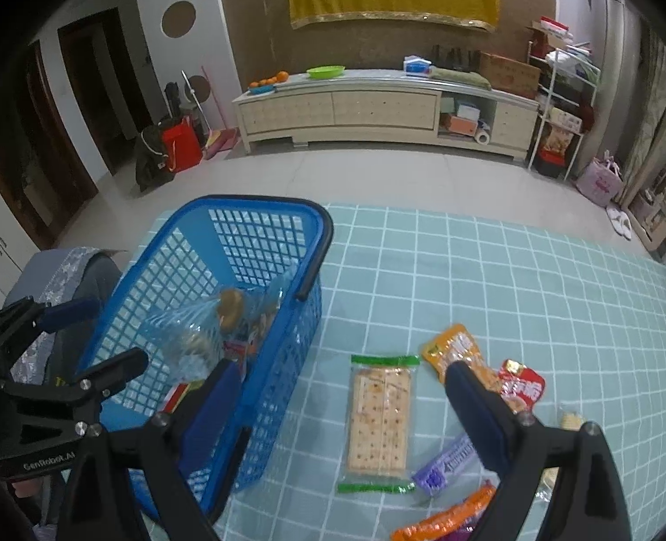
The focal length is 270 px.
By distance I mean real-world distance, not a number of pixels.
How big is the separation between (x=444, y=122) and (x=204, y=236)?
1.453 m

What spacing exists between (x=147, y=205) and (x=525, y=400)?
188.2 cm

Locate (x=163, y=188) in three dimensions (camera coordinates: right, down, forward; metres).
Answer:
(-1.117, -0.559, 1.465)

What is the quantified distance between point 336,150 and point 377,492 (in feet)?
4.928

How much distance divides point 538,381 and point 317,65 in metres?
1.822

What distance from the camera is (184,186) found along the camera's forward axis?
141.4 cm

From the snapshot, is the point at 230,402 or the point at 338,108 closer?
the point at 230,402

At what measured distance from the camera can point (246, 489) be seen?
0.600 ft

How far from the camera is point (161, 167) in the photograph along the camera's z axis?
1400mm

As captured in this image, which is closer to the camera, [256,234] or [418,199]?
[256,234]

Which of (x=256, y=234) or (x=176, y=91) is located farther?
(x=176, y=91)

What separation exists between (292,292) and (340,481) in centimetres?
17.7

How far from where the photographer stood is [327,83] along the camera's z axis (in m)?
1.125

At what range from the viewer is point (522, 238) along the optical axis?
0.338 metres

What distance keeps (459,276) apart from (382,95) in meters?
1.233

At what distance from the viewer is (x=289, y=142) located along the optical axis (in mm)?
1528

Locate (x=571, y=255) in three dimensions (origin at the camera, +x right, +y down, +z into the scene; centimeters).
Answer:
(38.6, -3.2, 30.8)

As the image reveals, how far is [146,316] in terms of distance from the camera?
22.0cm

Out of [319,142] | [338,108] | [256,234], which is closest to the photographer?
[256,234]

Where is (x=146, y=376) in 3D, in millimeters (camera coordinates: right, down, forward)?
(-198, 107, 216)

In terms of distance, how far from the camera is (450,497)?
16.1 cm

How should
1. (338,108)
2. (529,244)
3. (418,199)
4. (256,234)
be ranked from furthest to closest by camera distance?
(338,108) → (418,199) → (529,244) → (256,234)

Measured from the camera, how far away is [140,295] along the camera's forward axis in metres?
0.216
